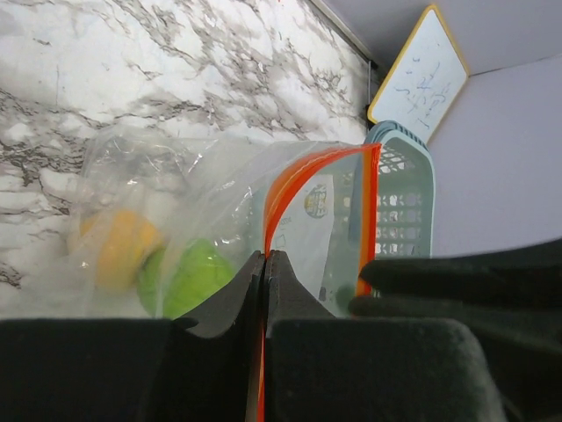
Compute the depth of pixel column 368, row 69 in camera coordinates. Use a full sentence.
Pixel column 368, row 69 has a depth from the camera of 69.3 cm.

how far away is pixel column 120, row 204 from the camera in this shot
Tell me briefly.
Pixel column 120, row 204 sits 29.9 cm from the camera.

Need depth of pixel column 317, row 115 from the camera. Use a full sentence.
From the lens, pixel column 317, row 115 is about 54.6 cm away.

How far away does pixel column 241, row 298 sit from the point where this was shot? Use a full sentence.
Looking through the camera, pixel column 241, row 298 is about 9.1 cm away.

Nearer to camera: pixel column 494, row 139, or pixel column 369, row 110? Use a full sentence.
In the comparison between pixel column 494, row 139 and pixel column 369, row 110, the closer to the camera is pixel column 369, row 110.

